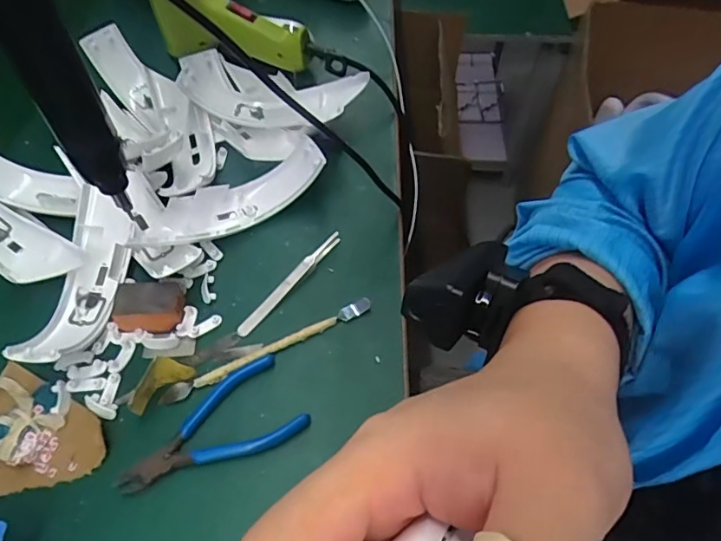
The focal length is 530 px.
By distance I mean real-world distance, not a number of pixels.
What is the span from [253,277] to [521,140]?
681mm

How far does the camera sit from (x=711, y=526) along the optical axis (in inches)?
8.89

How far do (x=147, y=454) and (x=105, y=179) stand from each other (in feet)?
0.595

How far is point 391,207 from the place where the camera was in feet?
1.510

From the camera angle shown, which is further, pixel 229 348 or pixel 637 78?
pixel 637 78

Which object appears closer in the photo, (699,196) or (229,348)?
(699,196)

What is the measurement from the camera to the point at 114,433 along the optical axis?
359mm

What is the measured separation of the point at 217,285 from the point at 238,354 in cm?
6.3

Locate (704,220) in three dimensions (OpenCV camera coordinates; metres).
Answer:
(0.170, -0.025, 0.260)

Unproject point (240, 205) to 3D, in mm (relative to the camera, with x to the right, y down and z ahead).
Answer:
(-105, -57, 460)

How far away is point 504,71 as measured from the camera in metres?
0.973

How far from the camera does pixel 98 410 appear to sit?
0.362 meters

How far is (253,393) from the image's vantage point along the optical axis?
38.0 centimetres

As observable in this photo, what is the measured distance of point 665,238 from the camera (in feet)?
0.951

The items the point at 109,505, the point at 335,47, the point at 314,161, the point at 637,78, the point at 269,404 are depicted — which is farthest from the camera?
the point at 637,78

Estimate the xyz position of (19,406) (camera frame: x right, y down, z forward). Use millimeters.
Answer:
(-232, 92, 357)

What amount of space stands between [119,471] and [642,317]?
0.326m

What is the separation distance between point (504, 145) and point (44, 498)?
874 millimetres

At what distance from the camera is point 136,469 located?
341mm

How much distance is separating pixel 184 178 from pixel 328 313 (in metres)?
0.197

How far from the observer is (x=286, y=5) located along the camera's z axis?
1.960 ft

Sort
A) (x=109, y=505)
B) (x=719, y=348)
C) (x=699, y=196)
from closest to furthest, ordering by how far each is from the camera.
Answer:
(x=719, y=348) < (x=699, y=196) < (x=109, y=505)

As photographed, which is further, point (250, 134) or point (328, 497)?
point (250, 134)
